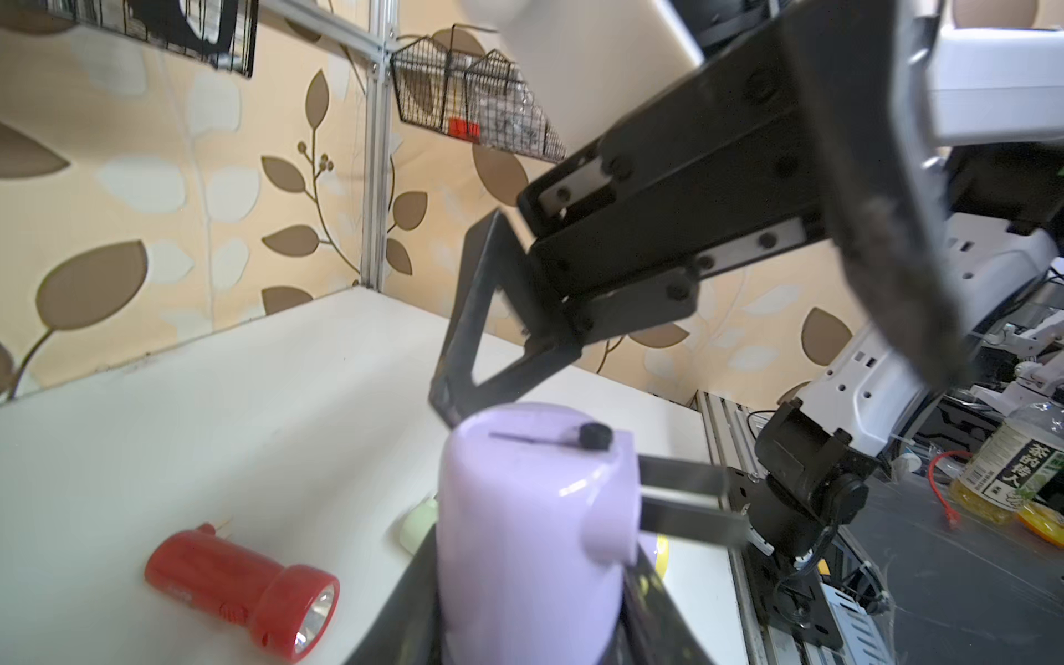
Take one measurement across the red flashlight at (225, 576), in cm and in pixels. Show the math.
Actual size ≈ 12.4 cm
Edges: (161, 545), (326, 626)
Size in the image = √((326 − 161)² + (626 − 545)²) = 184 px
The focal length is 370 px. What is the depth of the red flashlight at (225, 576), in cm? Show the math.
Depth = focal length × actual size ÷ size in the image = 370 × 12.4 ÷ 184 = 24.9 cm
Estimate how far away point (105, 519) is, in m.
0.29
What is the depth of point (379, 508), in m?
0.35
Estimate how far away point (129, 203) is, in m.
0.42
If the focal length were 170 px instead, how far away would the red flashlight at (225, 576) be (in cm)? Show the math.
Depth = focal length × actual size ÷ size in the image = 170 × 12.4 ÷ 184 = 11.5 cm
